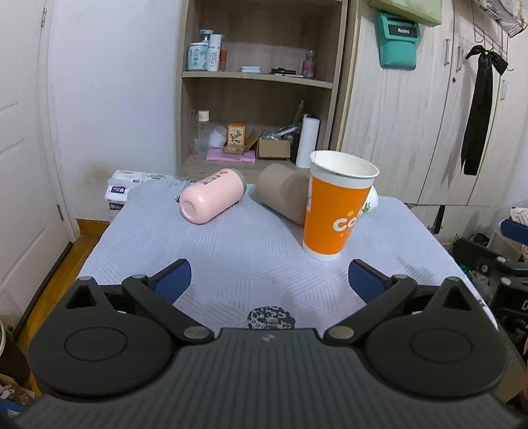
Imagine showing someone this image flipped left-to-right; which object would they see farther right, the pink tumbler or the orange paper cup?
the pink tumbler

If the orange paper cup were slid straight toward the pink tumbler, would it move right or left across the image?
left

